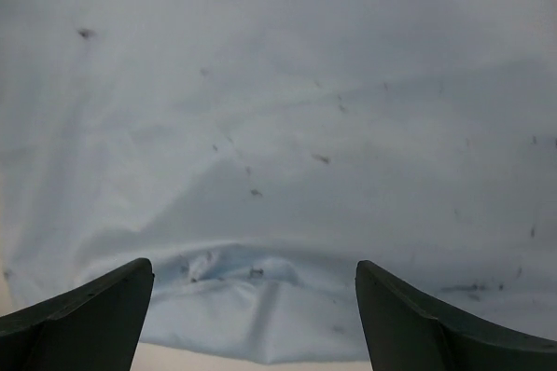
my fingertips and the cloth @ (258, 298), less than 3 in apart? no
